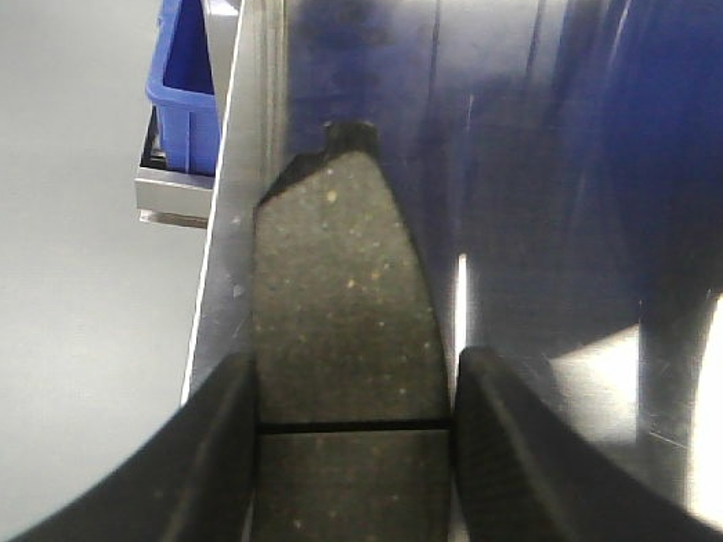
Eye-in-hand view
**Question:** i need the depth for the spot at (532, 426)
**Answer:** 9.1cm

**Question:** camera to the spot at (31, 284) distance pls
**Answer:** 117.4cm

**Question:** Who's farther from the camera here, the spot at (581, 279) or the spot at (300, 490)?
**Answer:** The spot at (581, 279)

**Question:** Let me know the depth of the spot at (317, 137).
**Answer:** 38.1cm

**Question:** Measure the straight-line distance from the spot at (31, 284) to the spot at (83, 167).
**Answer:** 24.4cm

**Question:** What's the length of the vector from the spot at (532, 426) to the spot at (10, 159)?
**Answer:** 138.5cm

